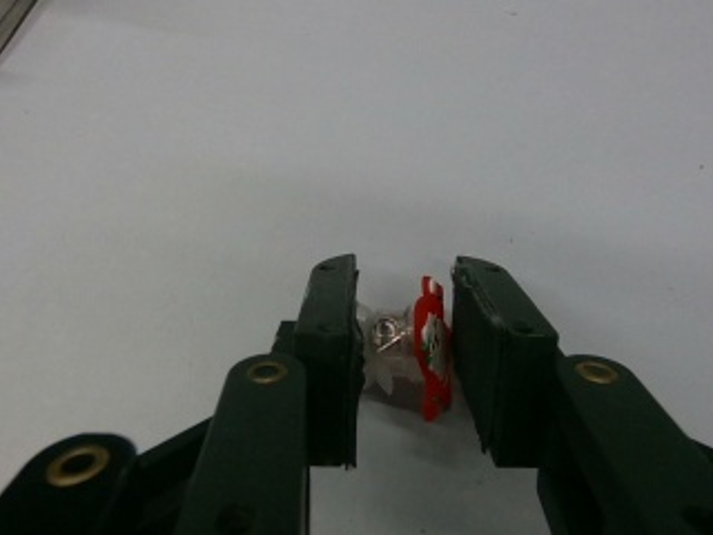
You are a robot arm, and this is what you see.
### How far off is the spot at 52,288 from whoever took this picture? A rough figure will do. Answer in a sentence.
The z-distance from the camera to the spot at 52,288 is 125 millimeters.

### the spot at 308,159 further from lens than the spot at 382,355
Yes.

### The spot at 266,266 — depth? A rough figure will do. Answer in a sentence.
Relative to the camera, the spot at 266,266 sits at a depth of 124 millimeters.

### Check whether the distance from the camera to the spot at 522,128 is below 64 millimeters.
No.

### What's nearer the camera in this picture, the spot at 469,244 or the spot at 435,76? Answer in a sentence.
Depth-wise, of the spot at 469,244 and the spot at 435,76, the nearer is the spot at 469,244.

